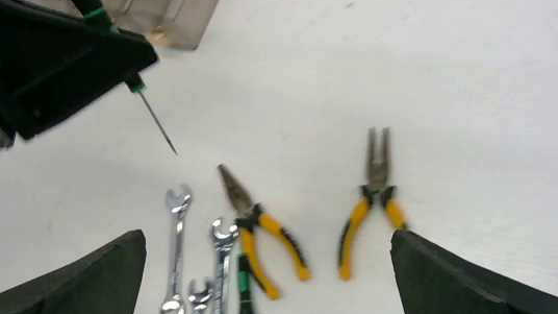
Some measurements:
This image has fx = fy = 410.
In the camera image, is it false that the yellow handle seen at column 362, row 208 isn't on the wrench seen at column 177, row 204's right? yes
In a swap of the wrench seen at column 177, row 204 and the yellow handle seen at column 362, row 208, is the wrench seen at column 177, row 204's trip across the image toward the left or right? right
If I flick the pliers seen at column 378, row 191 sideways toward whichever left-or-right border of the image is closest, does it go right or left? right
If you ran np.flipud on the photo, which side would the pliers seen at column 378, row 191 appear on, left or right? right
